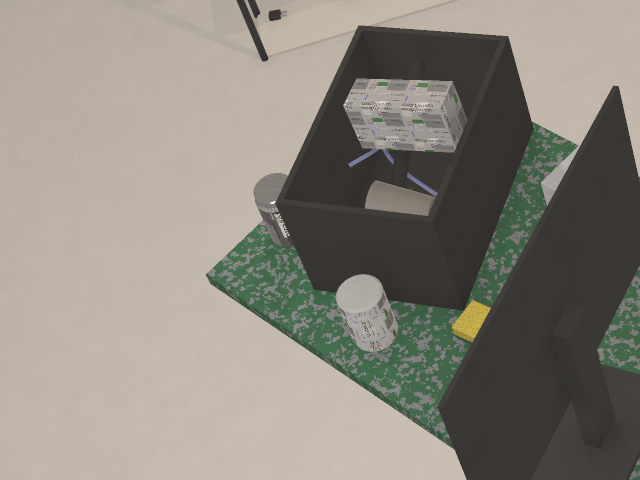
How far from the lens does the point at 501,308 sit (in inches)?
91.11

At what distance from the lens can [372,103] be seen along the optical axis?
2.873 meters

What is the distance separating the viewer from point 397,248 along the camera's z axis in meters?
2.820

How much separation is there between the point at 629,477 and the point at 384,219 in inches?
20.50

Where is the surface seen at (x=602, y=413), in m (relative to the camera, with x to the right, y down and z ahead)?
(0.400, 0.246, 2.632)

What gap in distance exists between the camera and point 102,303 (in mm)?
4221

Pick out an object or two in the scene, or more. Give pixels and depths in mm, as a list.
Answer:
- box (406, 114): 2852 mm

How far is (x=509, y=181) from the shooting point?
301.5 centimetres

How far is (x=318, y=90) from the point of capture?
14.649 ft

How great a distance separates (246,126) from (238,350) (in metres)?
0.667

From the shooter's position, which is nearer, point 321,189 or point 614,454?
point 614,454

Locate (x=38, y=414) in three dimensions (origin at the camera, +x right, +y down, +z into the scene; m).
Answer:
(-0.616, 0.382, 4.066)

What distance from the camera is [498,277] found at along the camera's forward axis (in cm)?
291.6

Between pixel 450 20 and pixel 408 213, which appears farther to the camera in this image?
pixel 450 20

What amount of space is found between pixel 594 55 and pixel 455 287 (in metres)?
1.583

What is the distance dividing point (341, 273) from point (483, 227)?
235 millimetres

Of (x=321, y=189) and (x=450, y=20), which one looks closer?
(x=321, y=189)

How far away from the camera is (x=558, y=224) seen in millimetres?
2410
